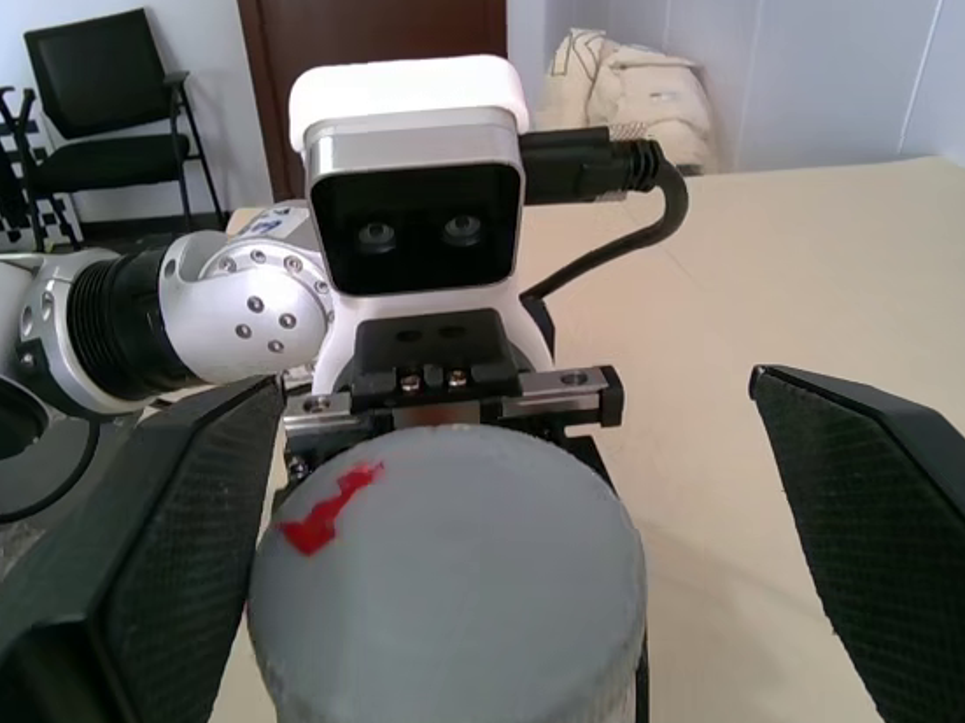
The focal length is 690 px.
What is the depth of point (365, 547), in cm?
8.2
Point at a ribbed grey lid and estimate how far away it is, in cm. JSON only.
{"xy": [466, 617], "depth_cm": 7.3}
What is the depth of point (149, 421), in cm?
7.6
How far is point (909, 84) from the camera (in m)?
0.79
